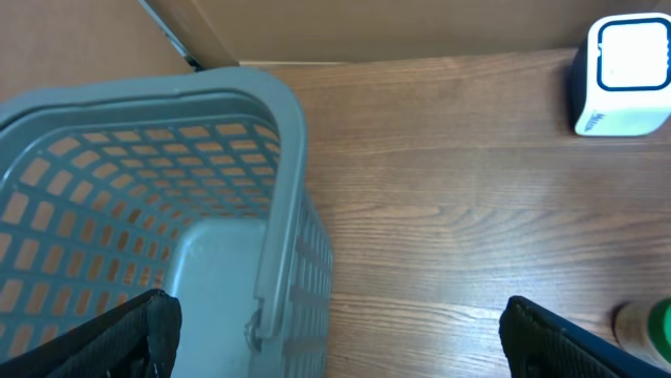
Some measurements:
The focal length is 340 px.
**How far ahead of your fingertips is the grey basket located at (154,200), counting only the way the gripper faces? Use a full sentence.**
In the gripper's forward direction, the gap from the tips to the grey basket measures 11.9 inches.

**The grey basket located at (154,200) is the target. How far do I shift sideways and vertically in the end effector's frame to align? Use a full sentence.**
The gripper should go 8.9 inches to the left and 4.9 inches down.

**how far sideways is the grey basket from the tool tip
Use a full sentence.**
Measured left/right from the fingertips, the grey basket sits 8.9 inches to the left.

